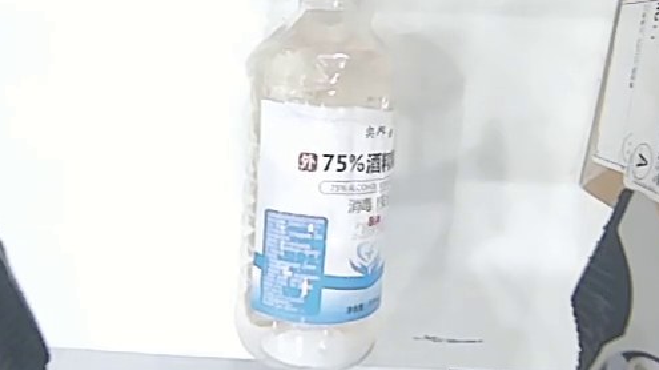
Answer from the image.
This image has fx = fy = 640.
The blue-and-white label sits 24.6 cm from the camera.
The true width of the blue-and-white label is 5.1 cm.
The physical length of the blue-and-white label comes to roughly 8.8 cm.
